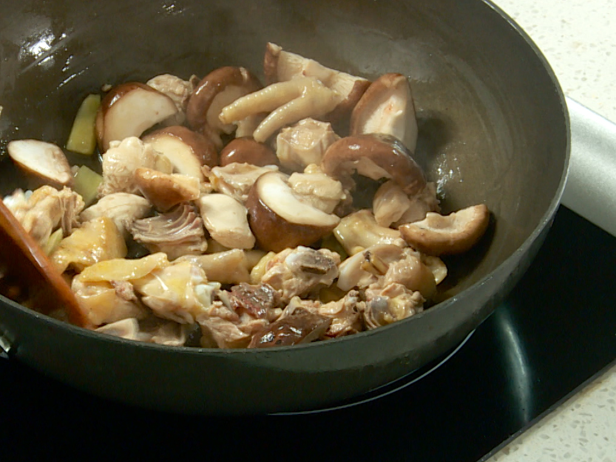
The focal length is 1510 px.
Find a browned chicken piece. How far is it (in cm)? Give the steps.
Pixel: (387, 269)
Endpoints: (340, 266), (433, 272)
Span in the image = √((433 − 340)² + (272 − 266)²) = 93 px
Physical span ≈ 4.5 cm
Distance = focal length × physical span ÷ span in the image = 1510 × 4.5 ÷ 93 = 73.1 cm
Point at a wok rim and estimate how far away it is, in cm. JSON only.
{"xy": [236, 353], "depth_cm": 59.6}
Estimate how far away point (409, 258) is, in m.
0.722
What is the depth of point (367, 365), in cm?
62.0
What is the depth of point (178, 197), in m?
0.770
